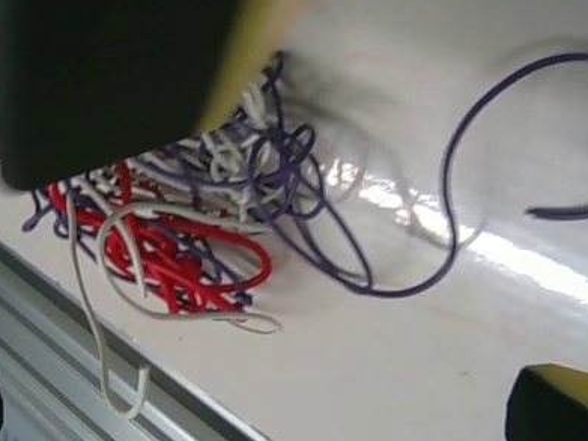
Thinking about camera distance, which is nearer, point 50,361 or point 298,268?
point 298,268

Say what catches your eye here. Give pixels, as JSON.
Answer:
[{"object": "dark purple wire", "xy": [447, 172]}, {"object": "whitish wire", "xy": [92, 316]}, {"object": "red wire", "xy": [176, 250]}, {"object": "cables", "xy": [190, 200]}]

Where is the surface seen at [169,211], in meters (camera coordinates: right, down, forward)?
(-0.041, -0.003, 0.190)

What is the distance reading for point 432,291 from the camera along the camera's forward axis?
0.168 metres

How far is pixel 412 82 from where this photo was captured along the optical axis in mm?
152

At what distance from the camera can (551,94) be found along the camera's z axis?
0.445ft

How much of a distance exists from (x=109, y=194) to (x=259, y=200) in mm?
54

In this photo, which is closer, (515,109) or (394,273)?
(515,109)

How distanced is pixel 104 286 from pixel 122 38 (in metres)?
0.190

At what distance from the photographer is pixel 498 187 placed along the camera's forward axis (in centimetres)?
14.9

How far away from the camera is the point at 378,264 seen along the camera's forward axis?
174mm

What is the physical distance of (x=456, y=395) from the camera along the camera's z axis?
0.175 meters

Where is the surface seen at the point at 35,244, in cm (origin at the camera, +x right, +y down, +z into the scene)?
(-12.3, 1.2, 27.3)

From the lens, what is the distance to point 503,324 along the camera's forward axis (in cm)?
16.0

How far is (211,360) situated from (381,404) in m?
0.070

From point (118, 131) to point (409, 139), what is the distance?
3.39 inches

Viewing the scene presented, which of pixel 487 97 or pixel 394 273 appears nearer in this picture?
pixel 487 97

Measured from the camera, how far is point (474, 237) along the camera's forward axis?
15.7cm
